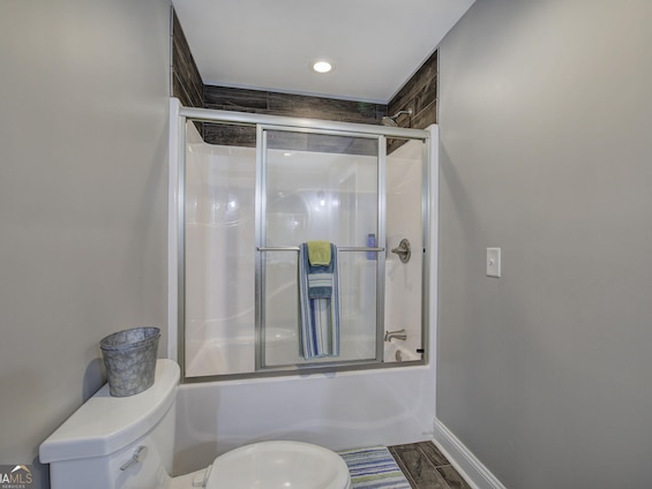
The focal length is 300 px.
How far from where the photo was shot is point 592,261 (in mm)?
948

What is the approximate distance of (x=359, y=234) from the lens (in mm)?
1881

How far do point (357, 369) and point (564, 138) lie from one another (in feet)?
4.79

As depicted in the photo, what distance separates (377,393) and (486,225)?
3.64 ft

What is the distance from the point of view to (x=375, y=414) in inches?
68.7

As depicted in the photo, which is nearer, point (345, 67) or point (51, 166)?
point (51, 166)

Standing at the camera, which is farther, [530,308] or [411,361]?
[411,361]

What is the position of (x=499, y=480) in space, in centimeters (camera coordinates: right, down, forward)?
(76, 103, 132)

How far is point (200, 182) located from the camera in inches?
83.3

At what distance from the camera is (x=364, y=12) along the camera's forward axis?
5.19 ft

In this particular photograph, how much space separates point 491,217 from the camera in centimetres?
138

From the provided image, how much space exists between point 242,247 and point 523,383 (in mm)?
1895

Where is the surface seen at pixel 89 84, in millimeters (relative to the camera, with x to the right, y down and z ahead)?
(-687, -465, 891)

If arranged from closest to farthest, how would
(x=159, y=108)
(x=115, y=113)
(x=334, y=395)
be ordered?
(x=115, y=113), (x=159, y=108), (x=334, y=395)

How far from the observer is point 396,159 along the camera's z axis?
2.09 m

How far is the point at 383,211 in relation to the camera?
1.81 metres

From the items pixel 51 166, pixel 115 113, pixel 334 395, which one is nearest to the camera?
pixel 51 166

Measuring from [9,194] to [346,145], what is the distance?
1.57 metres

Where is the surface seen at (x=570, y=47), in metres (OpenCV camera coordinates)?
(0.84, -0.67, 1.02)

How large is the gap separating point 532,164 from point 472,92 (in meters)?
0.59

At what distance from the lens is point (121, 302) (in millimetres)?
1087

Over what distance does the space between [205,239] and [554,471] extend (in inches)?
88.7

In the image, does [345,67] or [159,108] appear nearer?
[159,108]
